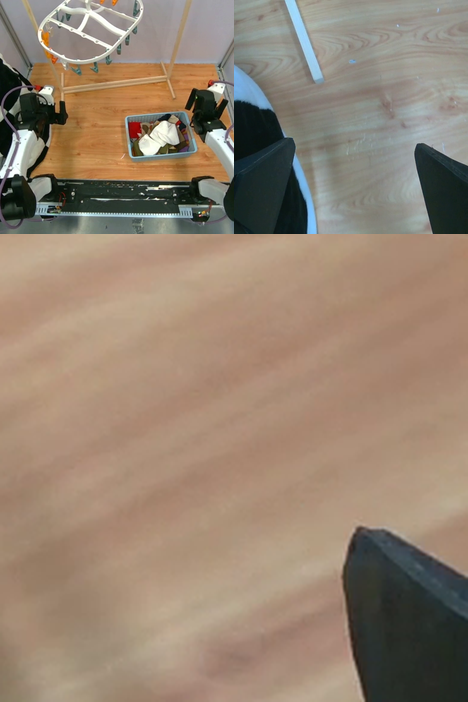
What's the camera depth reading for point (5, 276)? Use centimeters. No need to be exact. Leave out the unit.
33
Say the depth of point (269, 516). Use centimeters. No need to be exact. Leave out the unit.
33
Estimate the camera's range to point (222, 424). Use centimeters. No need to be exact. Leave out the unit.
33
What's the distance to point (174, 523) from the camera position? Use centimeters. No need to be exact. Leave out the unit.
32
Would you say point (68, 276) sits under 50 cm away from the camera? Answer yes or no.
Yes
